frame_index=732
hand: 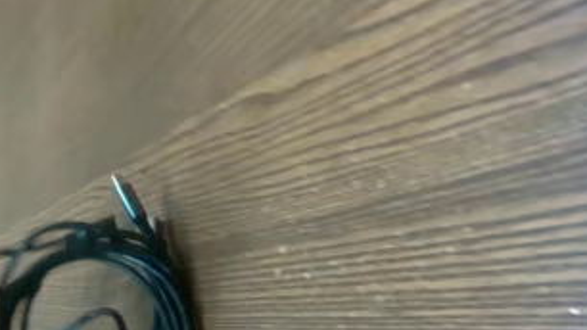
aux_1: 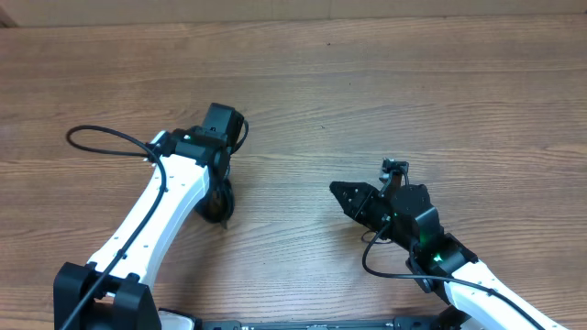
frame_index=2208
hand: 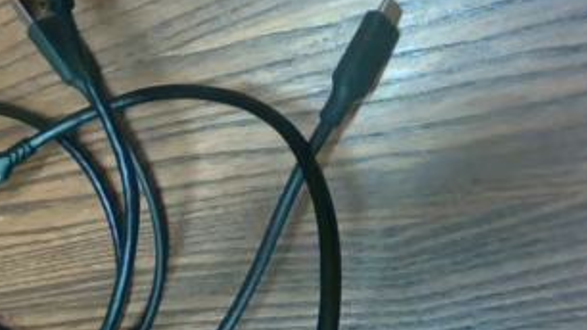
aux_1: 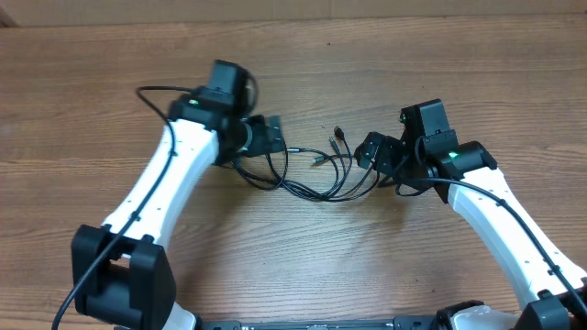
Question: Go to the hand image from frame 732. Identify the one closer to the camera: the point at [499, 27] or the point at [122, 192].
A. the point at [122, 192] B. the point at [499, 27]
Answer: B

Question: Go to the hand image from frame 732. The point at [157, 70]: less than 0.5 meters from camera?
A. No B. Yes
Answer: B

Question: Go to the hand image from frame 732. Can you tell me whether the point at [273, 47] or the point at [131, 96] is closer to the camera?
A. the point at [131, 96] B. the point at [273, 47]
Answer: B

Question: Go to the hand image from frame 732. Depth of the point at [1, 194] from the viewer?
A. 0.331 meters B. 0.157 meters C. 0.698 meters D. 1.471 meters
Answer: C

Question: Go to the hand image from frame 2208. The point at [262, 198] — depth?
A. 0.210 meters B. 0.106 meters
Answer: A

